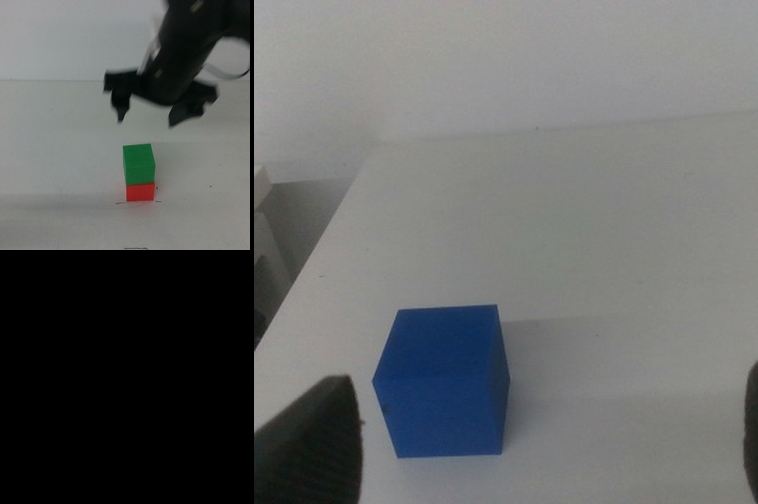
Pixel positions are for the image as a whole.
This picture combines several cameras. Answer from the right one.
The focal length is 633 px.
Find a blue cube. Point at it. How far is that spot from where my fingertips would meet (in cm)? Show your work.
Where the fingertips would meet: pixel (560, 417), depth ≈ 11.9 cm
Blue cube: pixel (443, 381), depth ≈ 25.3 cm
Forward = object depth − fingertip depth = 25.3 − 11.9 = 13.4 cm
Right of the fingertips ≈ -4.2 cm
Down from the fingertips ≈ 2.1 cm
Straight-line distance = √(forward² + right² + down²) = √(13.4² + (-4.2)² + 2.1²) = 14.2 cm
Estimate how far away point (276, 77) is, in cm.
58.3
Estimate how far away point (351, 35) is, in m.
0.56
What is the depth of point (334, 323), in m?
0.38
